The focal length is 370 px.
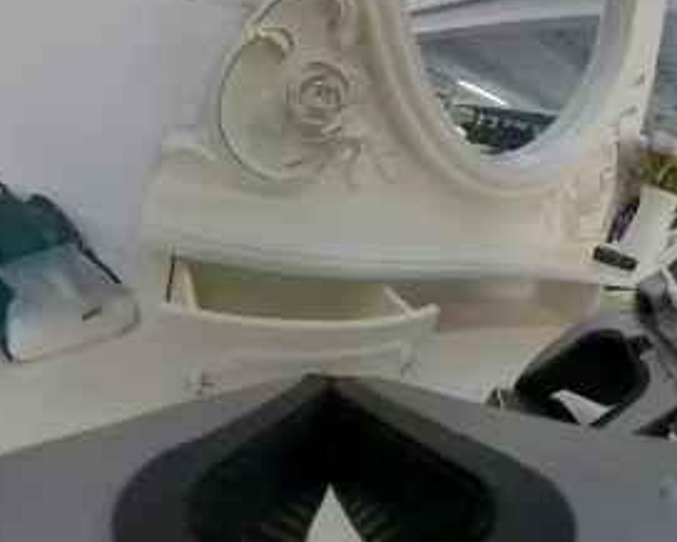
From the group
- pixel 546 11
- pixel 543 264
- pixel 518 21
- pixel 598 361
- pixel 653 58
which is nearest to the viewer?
pixel 598 361

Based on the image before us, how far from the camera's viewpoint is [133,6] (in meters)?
0.247

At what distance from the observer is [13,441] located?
0.144 metres

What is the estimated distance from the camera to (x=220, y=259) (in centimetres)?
20.8

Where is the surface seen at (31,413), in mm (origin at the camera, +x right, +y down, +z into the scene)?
(-156, 81, 162)

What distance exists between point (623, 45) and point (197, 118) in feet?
2.136

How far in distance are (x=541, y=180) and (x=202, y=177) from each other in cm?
43.3

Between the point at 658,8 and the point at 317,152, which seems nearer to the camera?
the point at 317,152

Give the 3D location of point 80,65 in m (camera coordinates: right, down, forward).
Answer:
(-0.225, -0.169, 0.252)

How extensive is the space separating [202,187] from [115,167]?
9.0cm

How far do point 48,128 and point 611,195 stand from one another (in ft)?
2.655

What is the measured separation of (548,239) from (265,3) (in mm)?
518

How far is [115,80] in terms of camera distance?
0.885ft

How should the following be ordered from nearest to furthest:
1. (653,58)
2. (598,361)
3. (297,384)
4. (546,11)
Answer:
(297,384), (598,361), (653,58), (546,11)

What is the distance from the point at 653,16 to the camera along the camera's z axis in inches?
18.01

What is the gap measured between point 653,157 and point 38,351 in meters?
0.858

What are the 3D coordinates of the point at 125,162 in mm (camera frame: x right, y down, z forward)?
(-195, -93, 304)

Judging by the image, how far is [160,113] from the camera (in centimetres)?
29.7

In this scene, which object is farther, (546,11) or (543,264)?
(546,11)

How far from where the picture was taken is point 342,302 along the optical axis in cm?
29.3

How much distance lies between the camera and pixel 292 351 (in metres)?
0.187

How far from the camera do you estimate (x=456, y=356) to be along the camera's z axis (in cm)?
35.9

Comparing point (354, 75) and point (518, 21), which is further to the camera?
point (518, 21)
